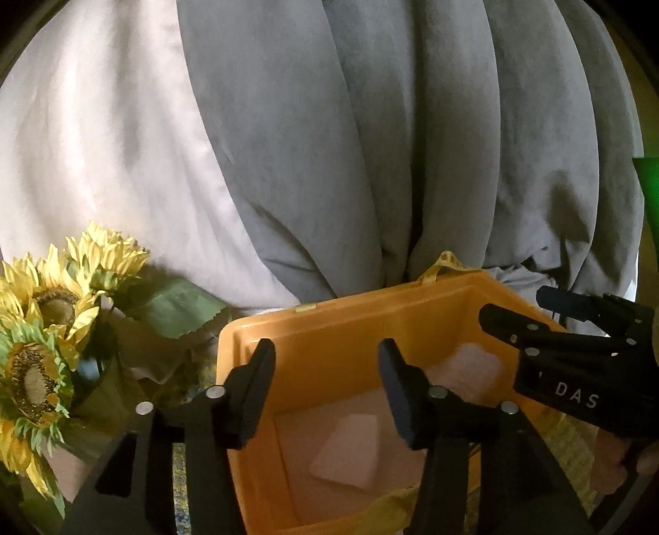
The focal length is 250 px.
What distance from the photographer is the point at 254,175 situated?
23.2 centimetres

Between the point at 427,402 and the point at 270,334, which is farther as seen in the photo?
the point at 270,334

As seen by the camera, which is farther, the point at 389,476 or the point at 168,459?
the point at 389,476

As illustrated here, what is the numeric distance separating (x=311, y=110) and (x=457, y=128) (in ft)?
0.492

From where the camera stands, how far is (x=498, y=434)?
0.055 metres

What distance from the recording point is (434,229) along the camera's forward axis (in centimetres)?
26.8

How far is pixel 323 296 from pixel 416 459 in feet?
0.756

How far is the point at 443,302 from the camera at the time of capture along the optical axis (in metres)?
0.258

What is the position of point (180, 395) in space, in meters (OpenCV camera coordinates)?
(-0.186, 0.148, 0.260)

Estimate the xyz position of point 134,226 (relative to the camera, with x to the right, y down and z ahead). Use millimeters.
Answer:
(-190, -53, 194)

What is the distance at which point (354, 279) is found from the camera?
0.288 m

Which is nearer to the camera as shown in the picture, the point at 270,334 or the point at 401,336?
the point at 270,334

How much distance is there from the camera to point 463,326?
0.922 feet

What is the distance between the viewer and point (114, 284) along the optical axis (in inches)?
5.66

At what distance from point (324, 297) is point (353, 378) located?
11.4 centimetres

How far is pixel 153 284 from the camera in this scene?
0.216 m

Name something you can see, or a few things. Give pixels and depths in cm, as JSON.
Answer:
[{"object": "orange bin", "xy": [330, 325], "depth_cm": 22.8}]

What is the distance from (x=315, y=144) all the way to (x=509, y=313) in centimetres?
19.2
